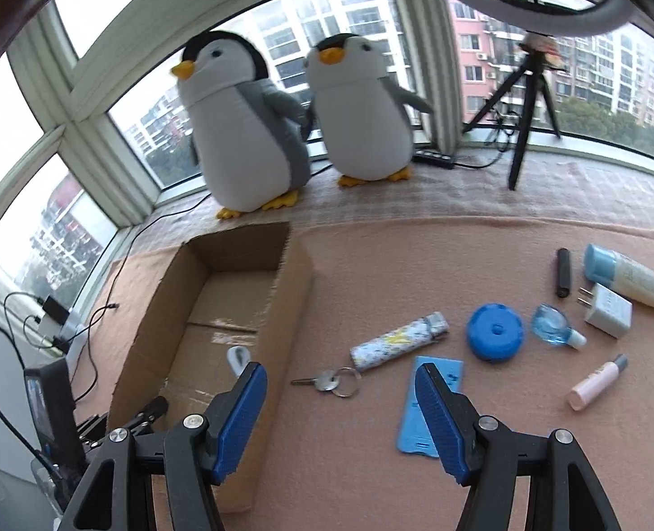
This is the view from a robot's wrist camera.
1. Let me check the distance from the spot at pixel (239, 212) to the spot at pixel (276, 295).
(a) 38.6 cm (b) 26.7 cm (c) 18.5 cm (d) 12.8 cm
b
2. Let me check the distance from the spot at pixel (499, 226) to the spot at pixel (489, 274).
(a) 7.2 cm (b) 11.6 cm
a
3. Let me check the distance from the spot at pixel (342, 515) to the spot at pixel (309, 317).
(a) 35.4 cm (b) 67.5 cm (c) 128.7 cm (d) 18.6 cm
d
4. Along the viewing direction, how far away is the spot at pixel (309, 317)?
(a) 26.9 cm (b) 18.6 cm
a
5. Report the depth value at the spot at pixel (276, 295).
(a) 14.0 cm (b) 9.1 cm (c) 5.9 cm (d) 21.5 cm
d
